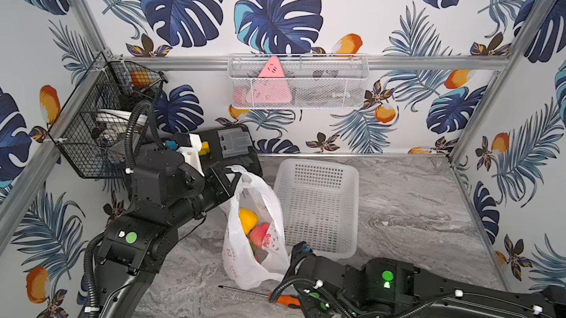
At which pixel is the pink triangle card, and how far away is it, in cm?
(271, 85), 94.7 cm
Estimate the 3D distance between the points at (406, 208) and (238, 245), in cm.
66.9
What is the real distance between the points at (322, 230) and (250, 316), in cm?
34.5
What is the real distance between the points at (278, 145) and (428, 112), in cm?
55.6
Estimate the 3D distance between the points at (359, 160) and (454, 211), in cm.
37.7
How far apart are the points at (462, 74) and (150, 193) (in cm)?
100.1
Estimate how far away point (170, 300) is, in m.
0.89
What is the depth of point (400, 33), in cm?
89.9
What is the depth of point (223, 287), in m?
0.91
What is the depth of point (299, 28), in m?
0.89
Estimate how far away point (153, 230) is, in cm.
43.3
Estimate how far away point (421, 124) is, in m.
1.17
